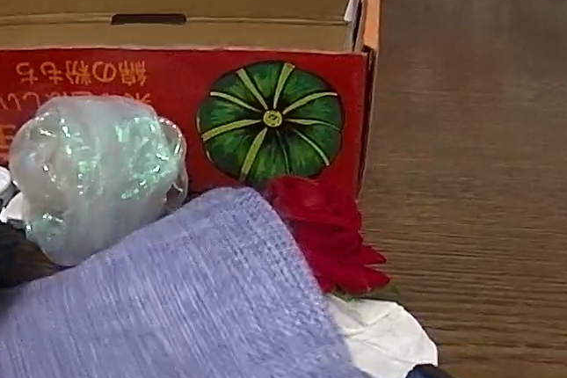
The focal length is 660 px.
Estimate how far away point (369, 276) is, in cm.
21.8
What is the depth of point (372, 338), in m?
0.200
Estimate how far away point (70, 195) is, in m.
0.223
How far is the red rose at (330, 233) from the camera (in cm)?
23.5
